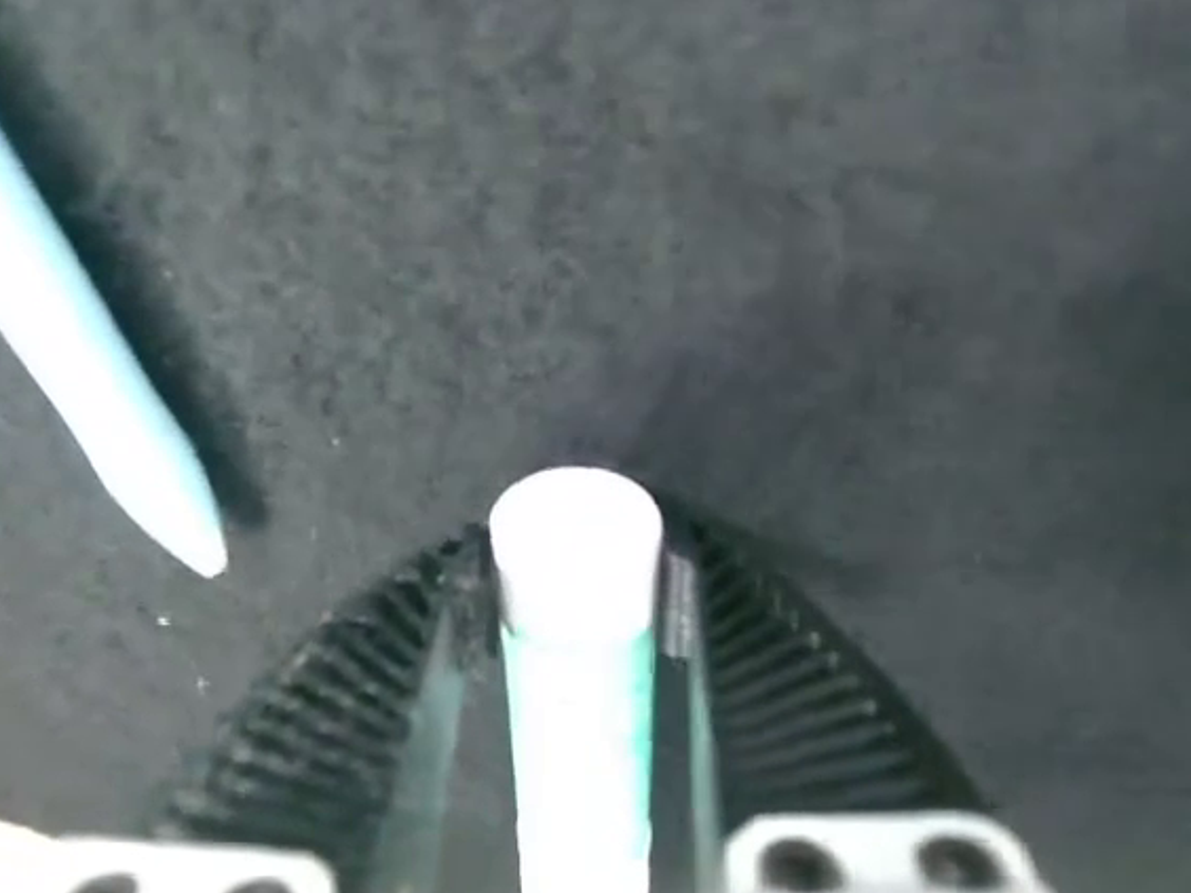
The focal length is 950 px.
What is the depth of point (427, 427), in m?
0.13
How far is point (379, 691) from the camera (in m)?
0.10
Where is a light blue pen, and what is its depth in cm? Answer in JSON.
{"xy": [36, 292], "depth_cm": 12.2}
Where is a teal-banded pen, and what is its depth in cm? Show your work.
Location: (577, 744)
Edge pixels: (507, 705), (653, 705)
Size in pixels = 653 − 507 = 146 px
Physical size ≈ 2.1 cm
Distance from the camera = focal length × physical size ÷ size in pixels = 950 × 2.1 ÷ 146 = 13.7 cm
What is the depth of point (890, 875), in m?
0.08
